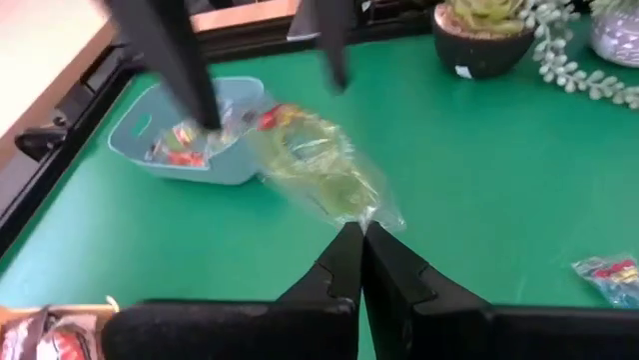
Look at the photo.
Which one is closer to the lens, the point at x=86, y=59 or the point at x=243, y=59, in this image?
the point at x=243, y=59
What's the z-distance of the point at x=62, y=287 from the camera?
about 303 mm
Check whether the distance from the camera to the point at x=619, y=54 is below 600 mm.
yes
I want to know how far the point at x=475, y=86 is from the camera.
about 332 mm
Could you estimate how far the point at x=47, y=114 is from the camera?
about 504 mm
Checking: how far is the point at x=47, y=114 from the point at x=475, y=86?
about 616 mm
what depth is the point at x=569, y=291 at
about 207 mm
